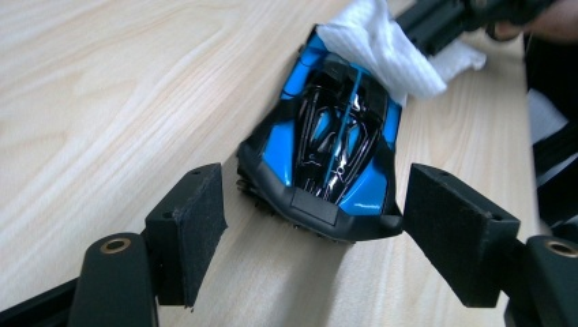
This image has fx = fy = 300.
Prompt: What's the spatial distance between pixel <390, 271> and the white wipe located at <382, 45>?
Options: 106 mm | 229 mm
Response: 106 mm

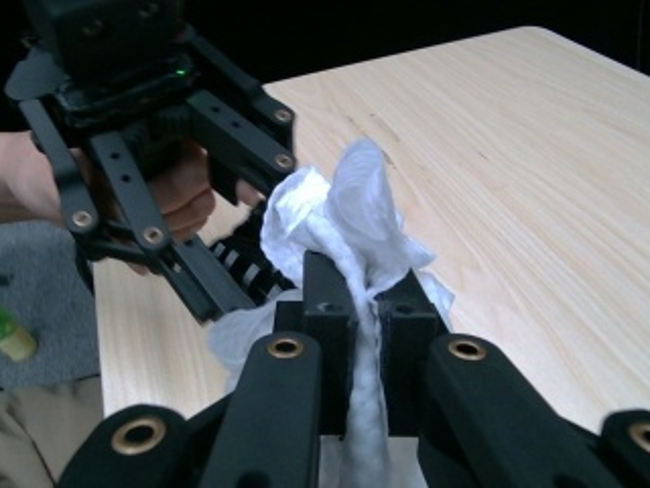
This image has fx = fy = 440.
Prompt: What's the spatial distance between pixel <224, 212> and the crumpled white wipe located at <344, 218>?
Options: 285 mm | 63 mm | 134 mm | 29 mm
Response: 285 mm

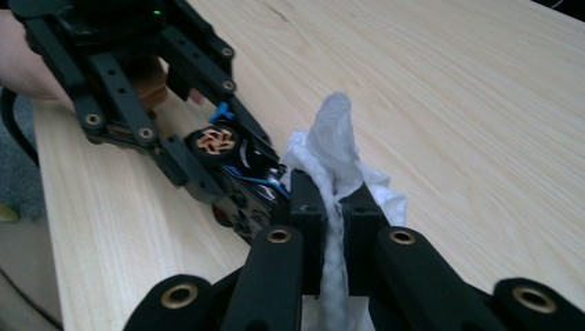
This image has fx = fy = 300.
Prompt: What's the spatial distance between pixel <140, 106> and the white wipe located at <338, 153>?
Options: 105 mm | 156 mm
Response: 105 mm

